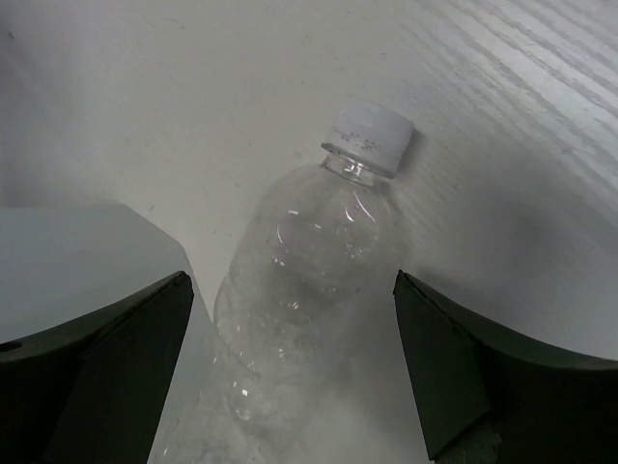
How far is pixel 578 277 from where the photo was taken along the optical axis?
14.3 cm

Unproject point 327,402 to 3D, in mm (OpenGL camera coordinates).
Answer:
(11, -94, -215)

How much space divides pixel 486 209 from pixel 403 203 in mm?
35

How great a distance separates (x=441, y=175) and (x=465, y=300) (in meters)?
0.055

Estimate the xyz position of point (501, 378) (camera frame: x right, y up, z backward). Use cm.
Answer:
(3.4, -2.5, -6.6)

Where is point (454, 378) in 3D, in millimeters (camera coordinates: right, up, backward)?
(34, -33, -88)

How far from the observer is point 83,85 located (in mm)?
266

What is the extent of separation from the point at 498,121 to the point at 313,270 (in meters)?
0.106

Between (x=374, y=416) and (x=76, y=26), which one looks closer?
(x=374, y=416)

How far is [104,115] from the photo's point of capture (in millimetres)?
261

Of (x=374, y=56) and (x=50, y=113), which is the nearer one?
(x=374, y=56)

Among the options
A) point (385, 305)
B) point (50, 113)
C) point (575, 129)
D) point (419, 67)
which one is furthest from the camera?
point (50, 113)

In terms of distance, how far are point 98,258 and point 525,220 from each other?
8.42 inches

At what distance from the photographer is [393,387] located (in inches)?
7.54

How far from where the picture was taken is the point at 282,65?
0.186 meters

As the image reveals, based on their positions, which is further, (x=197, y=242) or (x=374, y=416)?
(x=197, y=242)

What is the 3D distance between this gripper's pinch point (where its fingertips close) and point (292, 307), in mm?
62

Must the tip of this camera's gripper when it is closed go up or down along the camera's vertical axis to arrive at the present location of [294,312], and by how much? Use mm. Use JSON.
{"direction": "down", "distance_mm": 24}

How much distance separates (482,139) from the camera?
0.150m

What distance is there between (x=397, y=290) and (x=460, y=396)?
6.5cm

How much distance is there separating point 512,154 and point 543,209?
0.080 feet

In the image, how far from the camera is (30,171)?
0.326 meters

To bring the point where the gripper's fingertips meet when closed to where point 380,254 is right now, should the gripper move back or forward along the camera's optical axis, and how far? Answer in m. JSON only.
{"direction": "forward", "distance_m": 0.029}

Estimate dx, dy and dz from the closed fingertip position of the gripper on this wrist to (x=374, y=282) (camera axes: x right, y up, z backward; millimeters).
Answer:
(38, -5, -34)

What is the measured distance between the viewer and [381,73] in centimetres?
16.4

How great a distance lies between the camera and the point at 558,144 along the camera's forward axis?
5.42 inches

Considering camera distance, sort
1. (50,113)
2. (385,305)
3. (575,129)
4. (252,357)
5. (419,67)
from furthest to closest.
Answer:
(50,113)
(252,357)
(385,305)
(419,67)
(575,129)
